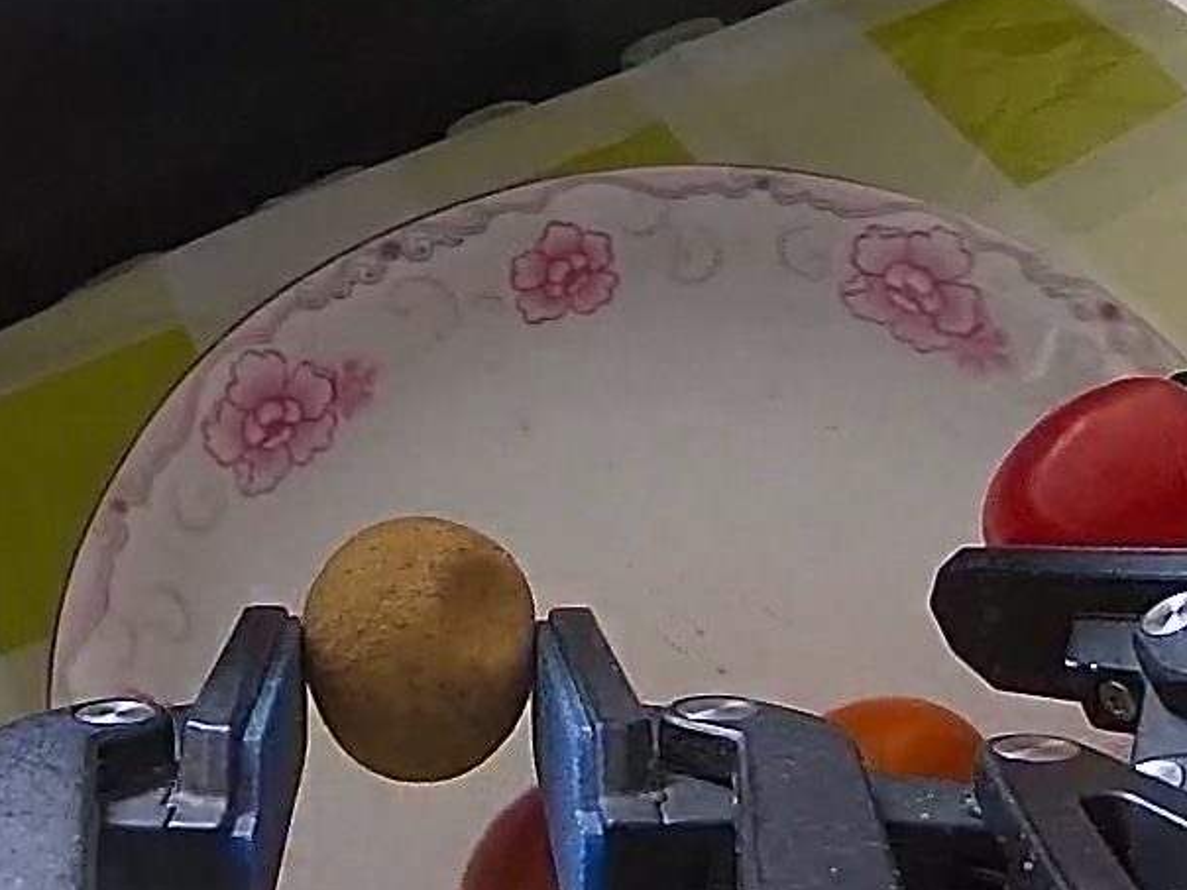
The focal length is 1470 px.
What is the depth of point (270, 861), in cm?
10.7
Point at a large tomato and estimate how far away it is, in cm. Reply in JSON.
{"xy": [1129, 466], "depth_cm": 16.0}
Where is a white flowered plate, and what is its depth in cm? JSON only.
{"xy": [726, 403], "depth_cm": 25.2}
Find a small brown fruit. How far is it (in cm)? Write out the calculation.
Pixel: (419, 615)
Endpoints: (418, 517), (418, 780)
Apparent size = 780 - 517 = 263 px
True size ≈ 2.7 cm
Distance from the camera = focal length * true size / apparent size = 1470 * 2.7 / 263 = 15.1 cm
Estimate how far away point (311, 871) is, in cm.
19.7
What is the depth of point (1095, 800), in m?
0.088
